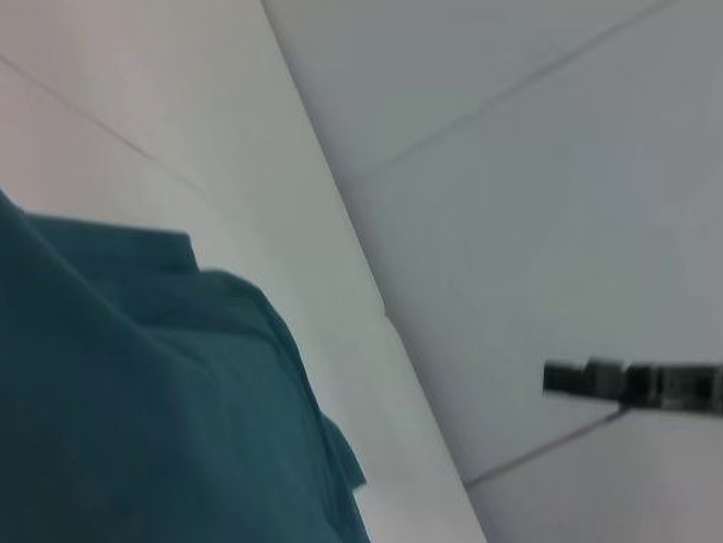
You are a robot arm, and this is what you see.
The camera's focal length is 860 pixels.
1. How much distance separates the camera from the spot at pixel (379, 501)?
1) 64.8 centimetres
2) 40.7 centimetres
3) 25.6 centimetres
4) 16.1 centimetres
1
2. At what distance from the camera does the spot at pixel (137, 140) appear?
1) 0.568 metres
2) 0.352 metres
1
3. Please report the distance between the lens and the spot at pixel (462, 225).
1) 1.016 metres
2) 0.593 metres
1
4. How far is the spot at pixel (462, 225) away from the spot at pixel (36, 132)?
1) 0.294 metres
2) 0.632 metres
2
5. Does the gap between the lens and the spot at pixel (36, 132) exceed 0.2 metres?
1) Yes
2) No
1
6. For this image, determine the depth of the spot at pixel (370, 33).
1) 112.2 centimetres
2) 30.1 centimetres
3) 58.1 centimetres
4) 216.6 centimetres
1
